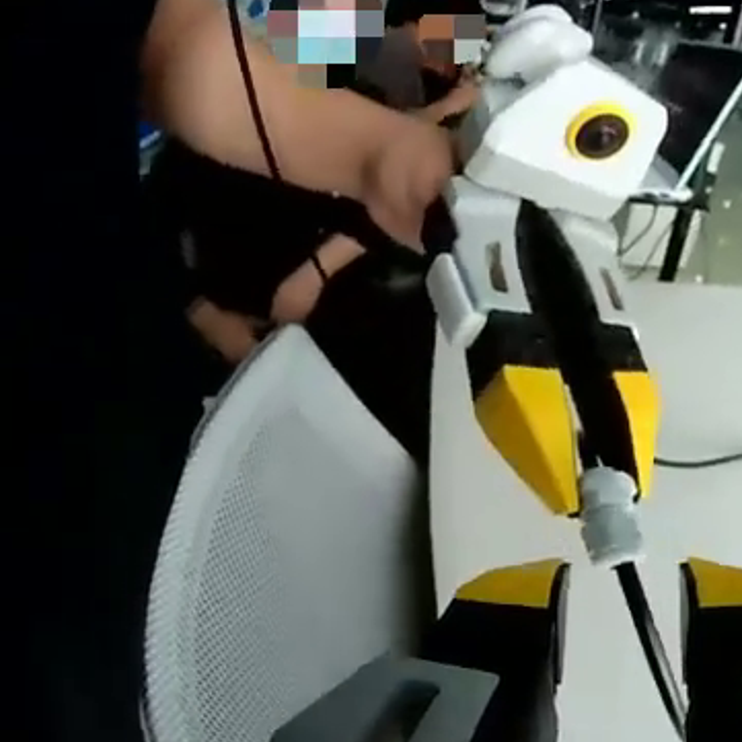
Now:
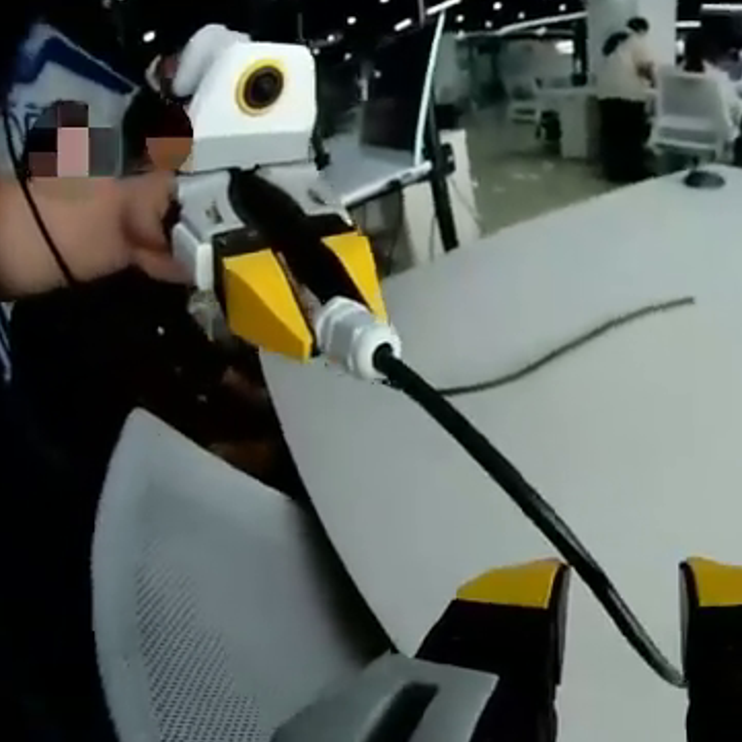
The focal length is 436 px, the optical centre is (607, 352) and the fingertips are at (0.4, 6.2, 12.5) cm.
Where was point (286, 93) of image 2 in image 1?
[623, 152]
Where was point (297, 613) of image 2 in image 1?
[365, 570]
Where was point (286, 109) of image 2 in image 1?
[615, 169]
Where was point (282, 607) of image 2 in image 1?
[354, 560]
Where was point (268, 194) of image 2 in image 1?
[563, 268]
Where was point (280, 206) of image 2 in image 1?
[575, 297]
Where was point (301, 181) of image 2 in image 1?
[598, 254]
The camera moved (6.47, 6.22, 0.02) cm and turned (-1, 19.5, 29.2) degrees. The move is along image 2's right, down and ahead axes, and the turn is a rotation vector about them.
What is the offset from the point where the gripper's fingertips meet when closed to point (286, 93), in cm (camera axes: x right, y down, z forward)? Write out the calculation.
In image 1: (623, 152)
Lens distortion: too large to triangulate
Depth by eye ≈ 13.8 cm
Right of the camera ≈ -15.5 cm
Down from the camera ≈ -12.5 cm
Offset = (right, down, depth) - fingertips = (-15.5, -12.5, 13.8) - (0.4, 6.2, 12.5) = (-15.9, -18.7, 1.3) cm
Is that point where the fingertips would close? no
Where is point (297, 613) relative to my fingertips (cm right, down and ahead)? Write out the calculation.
In image 1: (365, 570)
Lens distortion: too large to triangulate
Depth by eye ≈ 20.5 cm
Right of the camera ≈ -21.8 cm
Down from the camera ≈ 18.3 cm
Offset = (right, down, depth) - fingertips = (-21.8, 18.3, 20.5) - (0.4, 6.2, 12.5) = (-22.2, 12.1, 8.0) cm
Is that point where the fingertips would close? no
